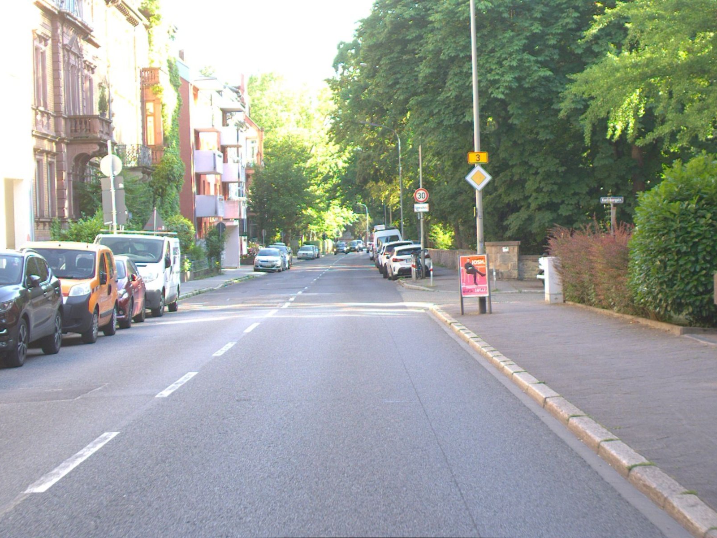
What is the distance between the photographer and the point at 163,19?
77.5 metres

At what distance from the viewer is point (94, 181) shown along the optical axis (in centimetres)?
5533

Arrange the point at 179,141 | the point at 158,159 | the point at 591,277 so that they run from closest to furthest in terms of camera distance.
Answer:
1. the point at 591,277
2. the point at 158,159
3. the point at 179,141

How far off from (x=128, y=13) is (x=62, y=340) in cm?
4497

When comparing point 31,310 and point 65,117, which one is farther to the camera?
point 65,117

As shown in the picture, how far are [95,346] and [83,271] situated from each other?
398 cm

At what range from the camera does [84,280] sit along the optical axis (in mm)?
26046

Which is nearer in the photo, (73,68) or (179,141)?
(73,68)

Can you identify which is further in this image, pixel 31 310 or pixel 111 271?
pixel 111 271

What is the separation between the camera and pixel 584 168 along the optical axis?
65.4 metres

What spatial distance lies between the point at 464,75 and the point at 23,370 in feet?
120

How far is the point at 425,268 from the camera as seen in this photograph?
190ft

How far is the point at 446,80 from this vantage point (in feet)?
192

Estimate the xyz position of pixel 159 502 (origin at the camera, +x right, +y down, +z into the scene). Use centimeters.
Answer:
(-118, 138, 914)

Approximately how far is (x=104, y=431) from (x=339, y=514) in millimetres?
4443

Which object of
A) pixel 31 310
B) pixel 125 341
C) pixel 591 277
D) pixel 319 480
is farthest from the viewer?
pixel 591 277

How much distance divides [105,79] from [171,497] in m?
52.9

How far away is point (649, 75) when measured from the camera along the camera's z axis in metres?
41.8

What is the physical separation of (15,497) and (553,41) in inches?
1865

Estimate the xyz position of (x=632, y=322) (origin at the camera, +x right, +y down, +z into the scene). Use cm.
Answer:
(470, 90, 2633)

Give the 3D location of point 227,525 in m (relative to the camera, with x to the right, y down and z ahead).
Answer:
(-0.72, 1.39, 8.41)

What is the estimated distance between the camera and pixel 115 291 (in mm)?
26866

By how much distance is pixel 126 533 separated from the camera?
8.03 m
